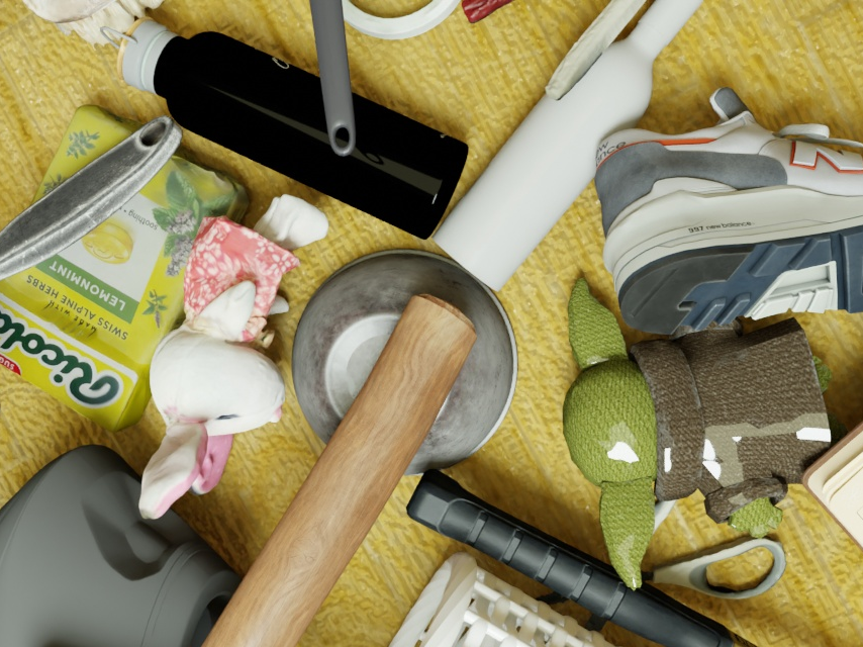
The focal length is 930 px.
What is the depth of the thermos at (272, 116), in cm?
55.5
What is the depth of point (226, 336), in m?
0.502
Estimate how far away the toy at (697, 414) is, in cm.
52.5
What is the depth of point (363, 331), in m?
0.526
